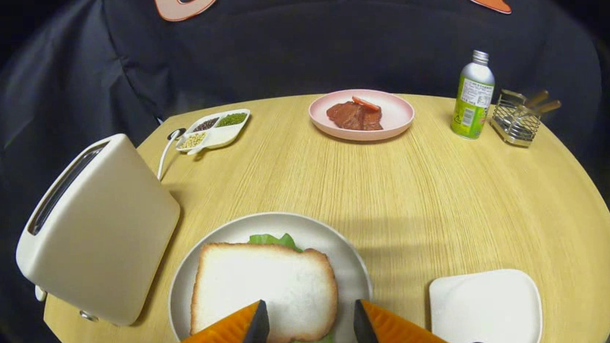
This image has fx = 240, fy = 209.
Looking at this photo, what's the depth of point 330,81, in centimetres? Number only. 70
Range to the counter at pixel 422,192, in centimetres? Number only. 30
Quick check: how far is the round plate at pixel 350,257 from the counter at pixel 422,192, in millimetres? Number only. 162
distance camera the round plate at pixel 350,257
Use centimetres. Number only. 21
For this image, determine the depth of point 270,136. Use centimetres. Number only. 48
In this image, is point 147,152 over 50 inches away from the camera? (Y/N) N
